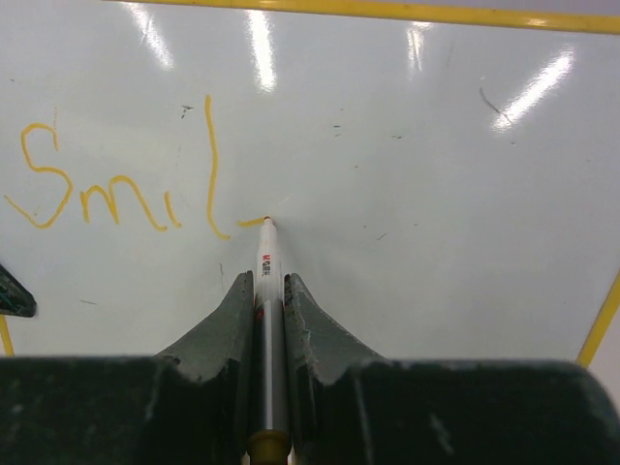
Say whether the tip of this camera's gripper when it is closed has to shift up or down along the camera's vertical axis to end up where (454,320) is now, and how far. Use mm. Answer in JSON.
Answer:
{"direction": "down", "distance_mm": 28}

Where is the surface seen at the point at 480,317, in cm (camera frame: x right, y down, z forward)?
(8.7, 4.3, 22.1)

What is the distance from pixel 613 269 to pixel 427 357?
0.317 ft

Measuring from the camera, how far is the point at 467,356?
230mm

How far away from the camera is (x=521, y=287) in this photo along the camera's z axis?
0.21 m

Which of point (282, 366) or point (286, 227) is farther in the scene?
point (286, 227)

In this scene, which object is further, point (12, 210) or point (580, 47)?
point (12, 210)

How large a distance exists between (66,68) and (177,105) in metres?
0.06

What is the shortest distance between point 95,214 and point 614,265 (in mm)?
264

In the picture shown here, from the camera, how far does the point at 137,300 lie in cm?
24.5

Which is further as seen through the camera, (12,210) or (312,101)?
(12,210)

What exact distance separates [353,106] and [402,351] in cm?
13.3

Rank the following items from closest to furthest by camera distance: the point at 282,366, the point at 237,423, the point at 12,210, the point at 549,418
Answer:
the point at 549,418 < the point at 237,423 < the point at 282,366 < the point at 12,210

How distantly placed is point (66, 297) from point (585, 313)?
0.954 ft

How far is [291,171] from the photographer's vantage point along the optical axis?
20.5 cm

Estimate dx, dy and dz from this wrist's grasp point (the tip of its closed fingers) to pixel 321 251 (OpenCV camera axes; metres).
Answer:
(0.020, -0.008, 0.069)

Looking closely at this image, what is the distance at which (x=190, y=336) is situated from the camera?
3.44 inches

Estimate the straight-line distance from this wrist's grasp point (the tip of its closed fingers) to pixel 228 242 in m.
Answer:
0.08

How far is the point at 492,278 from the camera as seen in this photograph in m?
0.21

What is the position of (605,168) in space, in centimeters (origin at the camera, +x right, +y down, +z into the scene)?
(12.7, -2.8, 19.1)

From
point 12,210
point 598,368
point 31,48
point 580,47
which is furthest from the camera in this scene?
point 598,368

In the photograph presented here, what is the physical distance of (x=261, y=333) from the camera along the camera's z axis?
11.3 cm

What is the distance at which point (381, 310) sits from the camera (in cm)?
22.6

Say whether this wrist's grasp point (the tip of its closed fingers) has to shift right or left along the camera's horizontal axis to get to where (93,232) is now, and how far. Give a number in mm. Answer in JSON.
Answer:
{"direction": "left", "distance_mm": 110}

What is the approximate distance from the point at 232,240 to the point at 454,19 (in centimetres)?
14.4

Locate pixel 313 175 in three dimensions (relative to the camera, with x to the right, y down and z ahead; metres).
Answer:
(0.001, -0.028, 0.204)

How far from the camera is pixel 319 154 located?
20.1cm
